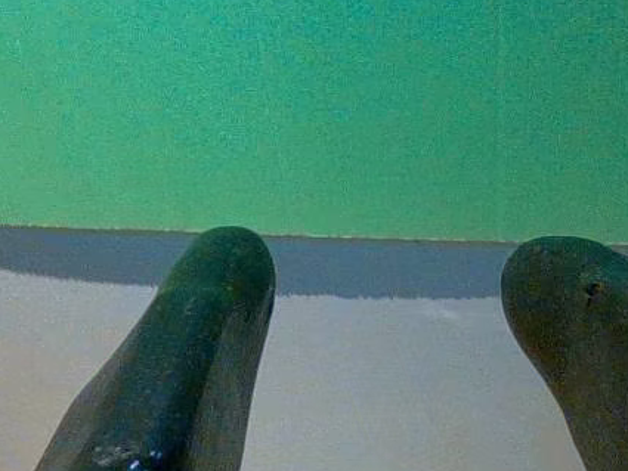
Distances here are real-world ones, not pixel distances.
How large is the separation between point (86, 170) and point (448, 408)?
0.964 feet

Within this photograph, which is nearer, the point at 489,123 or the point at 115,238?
the point at 489,123

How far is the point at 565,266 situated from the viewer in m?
0.09

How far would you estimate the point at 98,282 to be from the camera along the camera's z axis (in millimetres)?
472

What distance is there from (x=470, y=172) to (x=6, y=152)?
31.0 centimetres

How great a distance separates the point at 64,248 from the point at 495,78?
0.34m

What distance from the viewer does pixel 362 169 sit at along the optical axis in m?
0.33

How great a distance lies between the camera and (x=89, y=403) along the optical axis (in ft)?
0.21

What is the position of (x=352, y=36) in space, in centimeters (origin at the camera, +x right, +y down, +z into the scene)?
(1.9, -10.0, 29.6)

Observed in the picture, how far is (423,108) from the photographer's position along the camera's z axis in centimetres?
30.1

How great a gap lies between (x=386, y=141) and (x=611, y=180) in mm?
115

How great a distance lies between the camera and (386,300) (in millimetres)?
384

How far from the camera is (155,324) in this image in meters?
0.07

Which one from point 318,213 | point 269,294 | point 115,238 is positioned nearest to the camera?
point 269,294

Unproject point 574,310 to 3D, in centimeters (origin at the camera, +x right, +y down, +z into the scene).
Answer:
(3.6, 1.0, 8.1)

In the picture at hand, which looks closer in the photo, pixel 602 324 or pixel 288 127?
pixel 602 324

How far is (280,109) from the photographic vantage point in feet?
1.08

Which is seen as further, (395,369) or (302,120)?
(395,369)

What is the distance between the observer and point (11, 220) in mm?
451

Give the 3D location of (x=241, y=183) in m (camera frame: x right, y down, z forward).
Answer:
(-0.043, -0.031, 0.364)

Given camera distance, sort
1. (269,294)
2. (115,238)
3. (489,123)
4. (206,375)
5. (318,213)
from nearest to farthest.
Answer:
(206,375), (269,294), (489,123), (318,213), (115,238)

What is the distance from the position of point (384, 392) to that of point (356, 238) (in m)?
0.14

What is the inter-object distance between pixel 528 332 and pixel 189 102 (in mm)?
288
